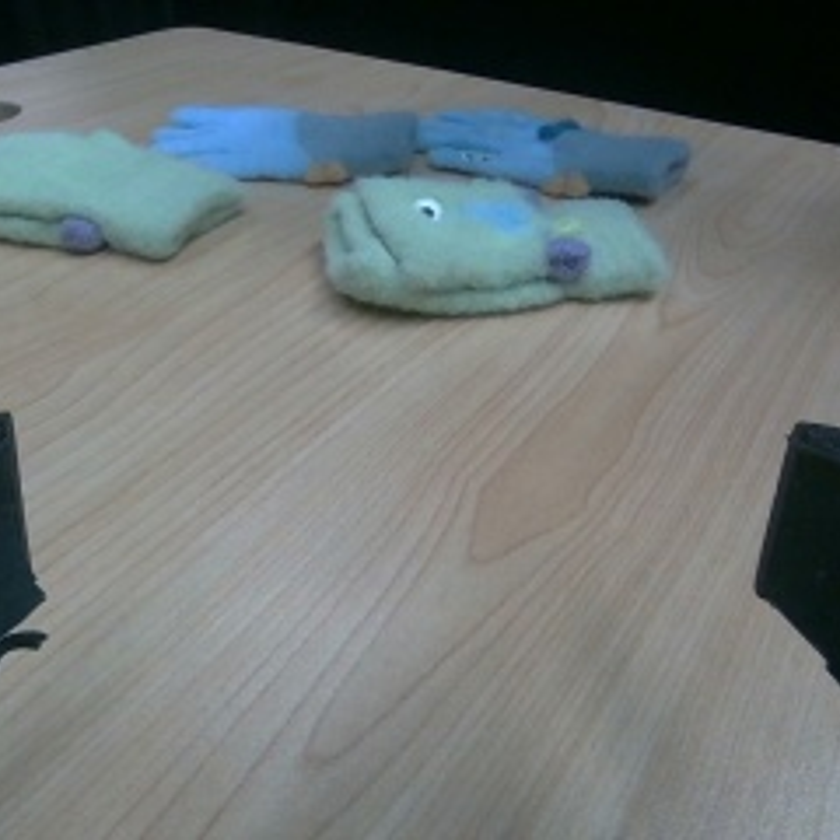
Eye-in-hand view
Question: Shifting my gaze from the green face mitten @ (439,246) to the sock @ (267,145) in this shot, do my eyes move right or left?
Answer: Left.

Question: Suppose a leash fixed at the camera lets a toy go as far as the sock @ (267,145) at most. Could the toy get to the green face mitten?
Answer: Yes.

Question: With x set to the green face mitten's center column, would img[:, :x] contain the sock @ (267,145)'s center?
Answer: Yes.

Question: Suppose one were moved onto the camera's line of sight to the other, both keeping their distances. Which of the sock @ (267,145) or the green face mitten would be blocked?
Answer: The sock.

